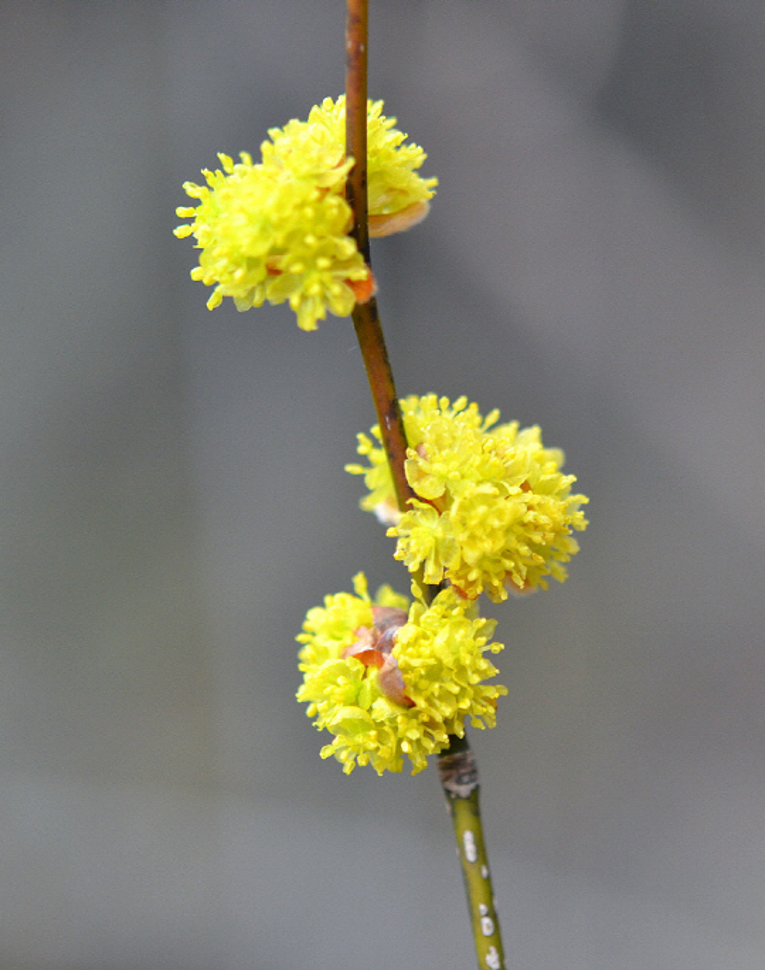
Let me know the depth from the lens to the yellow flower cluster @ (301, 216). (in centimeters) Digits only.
8
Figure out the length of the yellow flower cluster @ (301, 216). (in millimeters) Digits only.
19
